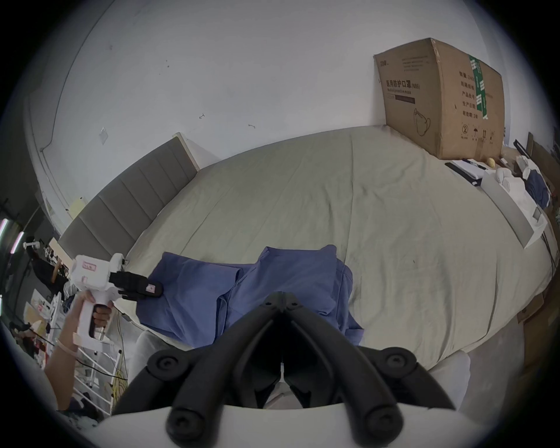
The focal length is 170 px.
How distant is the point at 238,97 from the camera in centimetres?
87.1

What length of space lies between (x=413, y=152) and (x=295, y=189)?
53.3 cm

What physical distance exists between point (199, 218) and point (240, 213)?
0.195m

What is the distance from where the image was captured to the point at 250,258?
1.197 feet

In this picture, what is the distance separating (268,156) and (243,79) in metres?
0.587

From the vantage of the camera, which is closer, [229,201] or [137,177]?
[229,201]

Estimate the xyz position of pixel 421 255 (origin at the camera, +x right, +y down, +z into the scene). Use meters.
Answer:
(0.265, 0.059, 0.233)

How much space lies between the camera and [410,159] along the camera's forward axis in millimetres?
458

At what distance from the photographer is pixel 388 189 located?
1.266ft

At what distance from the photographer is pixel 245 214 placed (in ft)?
1.646

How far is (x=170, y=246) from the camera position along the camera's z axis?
0.511m

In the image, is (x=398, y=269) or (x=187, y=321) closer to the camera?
(x=398, y=269)

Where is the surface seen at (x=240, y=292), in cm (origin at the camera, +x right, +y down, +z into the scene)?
(-7.0, 12.0, 27.2)

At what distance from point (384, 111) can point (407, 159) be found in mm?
652

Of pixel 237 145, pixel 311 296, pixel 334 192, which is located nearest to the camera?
pixel 311 296

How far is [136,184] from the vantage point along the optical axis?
0.704m

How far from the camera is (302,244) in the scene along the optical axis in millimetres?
348

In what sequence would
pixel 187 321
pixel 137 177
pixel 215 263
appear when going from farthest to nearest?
1. pixel 137 177
2. pixel 215 263
3. pixel 187 321

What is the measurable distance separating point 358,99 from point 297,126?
0.458 m

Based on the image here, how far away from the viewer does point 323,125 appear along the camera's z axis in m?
0.951

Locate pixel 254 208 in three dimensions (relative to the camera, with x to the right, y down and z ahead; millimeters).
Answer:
(-78, -48, 510)

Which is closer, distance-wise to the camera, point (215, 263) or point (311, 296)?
point (311, 296)
